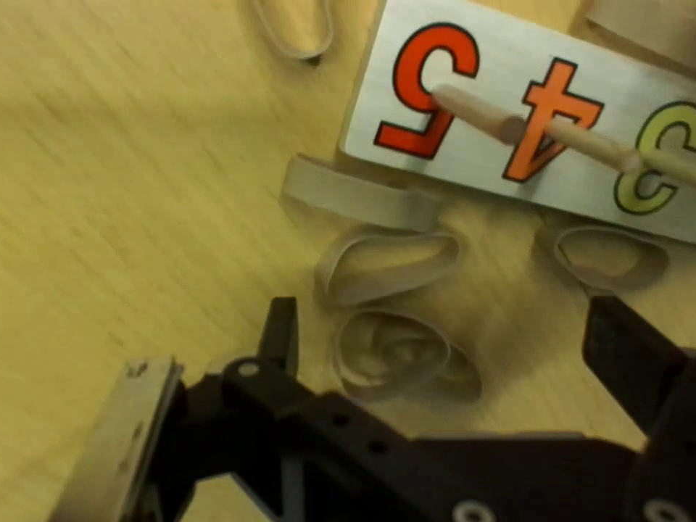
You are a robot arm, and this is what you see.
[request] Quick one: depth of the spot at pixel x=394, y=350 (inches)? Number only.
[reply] 8.8
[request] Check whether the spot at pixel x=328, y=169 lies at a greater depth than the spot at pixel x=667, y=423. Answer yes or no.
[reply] yes
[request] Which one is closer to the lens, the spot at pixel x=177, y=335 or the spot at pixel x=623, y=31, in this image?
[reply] spot at pixel x=623, y=31
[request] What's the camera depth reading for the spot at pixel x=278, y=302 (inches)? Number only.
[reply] 5.9
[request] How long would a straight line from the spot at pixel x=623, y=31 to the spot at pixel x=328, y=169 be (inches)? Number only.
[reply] 4.2
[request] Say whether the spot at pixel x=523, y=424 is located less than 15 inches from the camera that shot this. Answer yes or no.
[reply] yes
